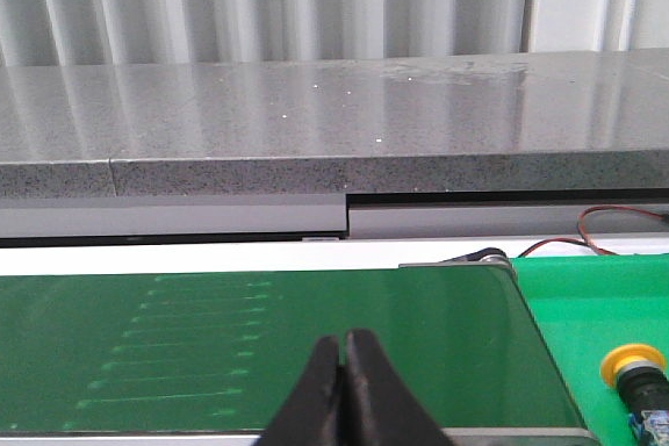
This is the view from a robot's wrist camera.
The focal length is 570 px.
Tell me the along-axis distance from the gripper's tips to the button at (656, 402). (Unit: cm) 13.6 cm
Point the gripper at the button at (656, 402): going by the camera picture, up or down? down
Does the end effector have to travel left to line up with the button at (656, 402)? no
